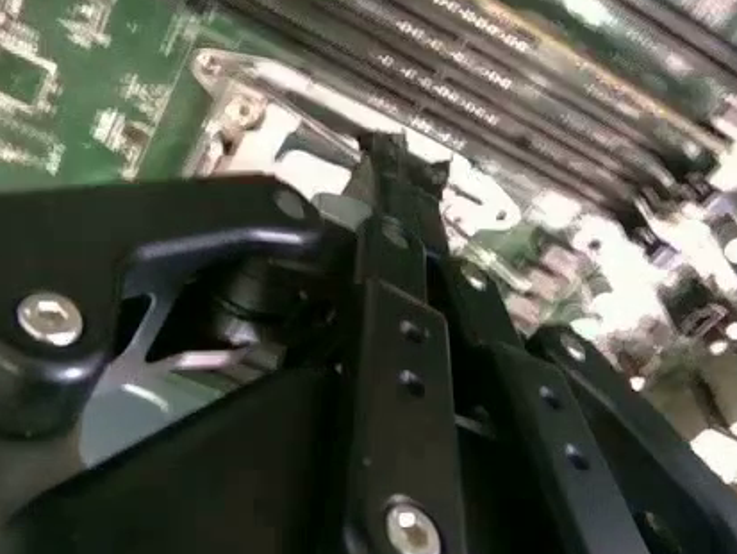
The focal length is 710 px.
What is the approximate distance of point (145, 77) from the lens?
186 mm

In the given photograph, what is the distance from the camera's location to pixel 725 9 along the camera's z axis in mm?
176

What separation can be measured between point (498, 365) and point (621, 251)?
140mm

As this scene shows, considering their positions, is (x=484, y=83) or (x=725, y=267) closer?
(x=484, y=83)

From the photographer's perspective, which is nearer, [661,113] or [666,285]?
[661,113]

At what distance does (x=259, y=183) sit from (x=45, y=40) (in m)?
0.106

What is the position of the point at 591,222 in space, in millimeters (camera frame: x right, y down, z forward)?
(67, -16, 215)

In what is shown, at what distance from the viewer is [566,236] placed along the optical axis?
0.218 metres

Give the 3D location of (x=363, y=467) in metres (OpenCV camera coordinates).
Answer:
(-0.001, 0.018, 0.068)

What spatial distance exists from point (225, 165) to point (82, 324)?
0.129 metres

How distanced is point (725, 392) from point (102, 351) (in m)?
0.220

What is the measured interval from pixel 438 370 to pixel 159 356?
0.040 meters

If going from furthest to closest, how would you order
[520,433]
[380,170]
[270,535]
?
[380,170] > [520,433] > [270,535]

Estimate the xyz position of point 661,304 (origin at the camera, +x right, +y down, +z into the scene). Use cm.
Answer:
(9.5, 0.9, 23.4)

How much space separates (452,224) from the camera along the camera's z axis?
0.210 m

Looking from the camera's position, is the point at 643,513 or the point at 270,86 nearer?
the point at 643,513

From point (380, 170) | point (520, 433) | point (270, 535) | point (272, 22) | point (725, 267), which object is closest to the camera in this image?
point (270, 535)

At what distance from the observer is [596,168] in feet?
0.658

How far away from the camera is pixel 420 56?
7.08 inches

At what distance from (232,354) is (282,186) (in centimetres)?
2.9

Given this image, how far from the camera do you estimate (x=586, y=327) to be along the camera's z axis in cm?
23.2

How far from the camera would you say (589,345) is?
0.402 feet

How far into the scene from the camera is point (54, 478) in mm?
69
